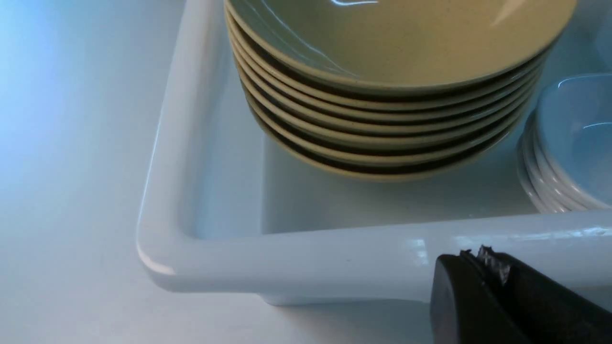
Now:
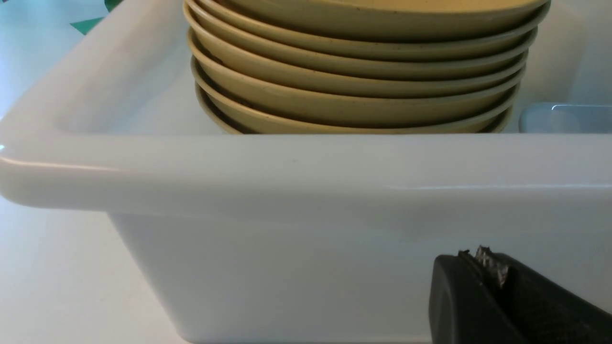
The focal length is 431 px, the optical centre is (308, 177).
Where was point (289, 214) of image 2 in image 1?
[350, 292]
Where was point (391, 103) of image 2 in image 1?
[418, 140]
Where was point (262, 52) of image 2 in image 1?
[308, 105]
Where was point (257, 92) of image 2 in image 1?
[306, 130]
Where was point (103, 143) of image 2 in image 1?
[221, 250]
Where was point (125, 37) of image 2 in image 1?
[194, 101]
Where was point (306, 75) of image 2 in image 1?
[346, 125]
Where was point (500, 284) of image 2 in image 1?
on the gripper
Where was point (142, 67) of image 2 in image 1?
[211, 123]
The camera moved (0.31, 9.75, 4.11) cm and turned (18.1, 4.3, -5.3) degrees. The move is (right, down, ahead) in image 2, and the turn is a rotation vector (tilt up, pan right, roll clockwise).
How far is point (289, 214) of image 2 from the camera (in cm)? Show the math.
Same point in image 1: (350, 292)
Lens distortion: small
With the camera's turn undone = (350, 292) rotated by (-18.1, -4.3, 5.3) degrees = (302, 459)
Shift in y = 459 − 214 = 245 px
Pixels from centre = 459 − 177 = 282 px
Depth = (focal length × move down − pixels from centre × move ahead) ÷ shift = (431 × 9.75 − 282 × 4.11) ÷ 245 = (4202.25 − 1159.02) ÷ 245 = 3043.23 ÷ 245 = 12.4 cm
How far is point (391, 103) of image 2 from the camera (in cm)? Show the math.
Same point in image 1: (418, 140)
Lens distortion: small
With the camera's turn undone = (418, 140) rotated by (-18.1, -4.3, 5.3) degrees = (383, 286)
Shift in y = 286 − 103 = 183 px
Pixels from centre = 286 − 177 = 109 px
Depth = (focal length × move down − pixels from centre × move ahead) ÷ shift = (431 × 9.75 − 109 × 4.11) ÷ 183 = (4202.25 − 447.99) ÷ 183 = 3754.26 ÷ 183 = 20.5 cm
